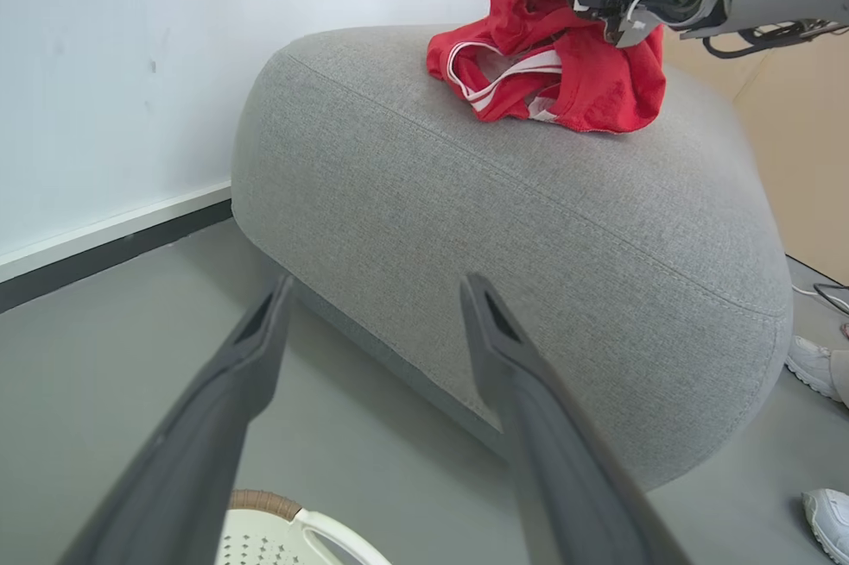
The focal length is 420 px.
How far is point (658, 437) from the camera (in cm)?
32.0
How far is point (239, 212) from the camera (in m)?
0.475
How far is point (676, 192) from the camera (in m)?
0.328
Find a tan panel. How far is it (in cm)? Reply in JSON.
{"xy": [813, 160], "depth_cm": 108.3}
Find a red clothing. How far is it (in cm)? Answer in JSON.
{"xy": [564, 72], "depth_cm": 32.1}
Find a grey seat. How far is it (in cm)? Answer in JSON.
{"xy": [512, 229], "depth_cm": 32.6}
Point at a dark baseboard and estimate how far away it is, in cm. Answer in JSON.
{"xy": [37, 280], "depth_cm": 46.6}
